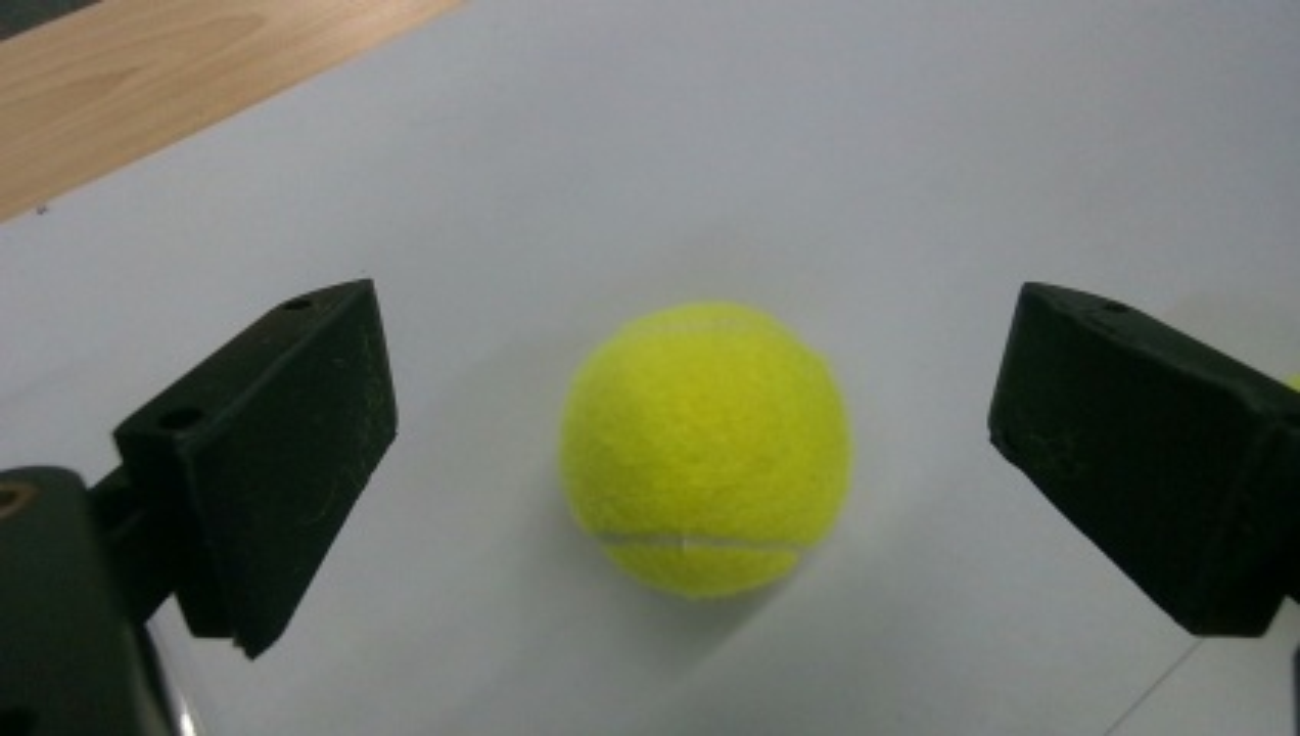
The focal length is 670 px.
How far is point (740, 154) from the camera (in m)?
0.224
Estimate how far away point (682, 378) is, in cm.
13.0
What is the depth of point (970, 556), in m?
0.182
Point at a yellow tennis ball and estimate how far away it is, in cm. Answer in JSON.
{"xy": [703, 443], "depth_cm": 12.5}
